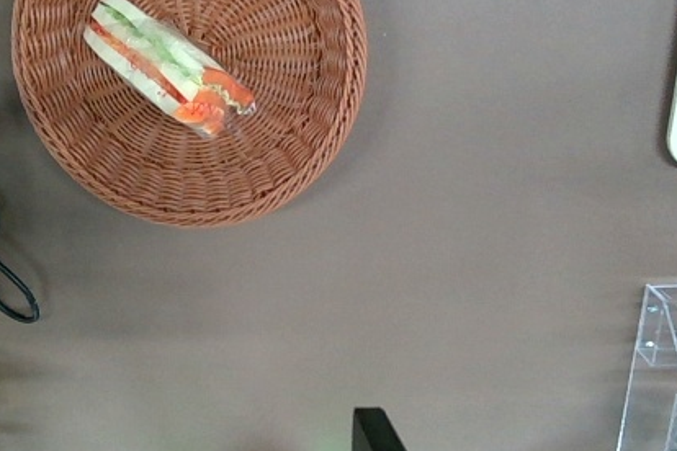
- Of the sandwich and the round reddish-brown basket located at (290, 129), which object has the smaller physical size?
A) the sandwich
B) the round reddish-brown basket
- A) the sandwich
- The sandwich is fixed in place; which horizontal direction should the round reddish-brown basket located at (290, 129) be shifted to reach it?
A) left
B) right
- A) left
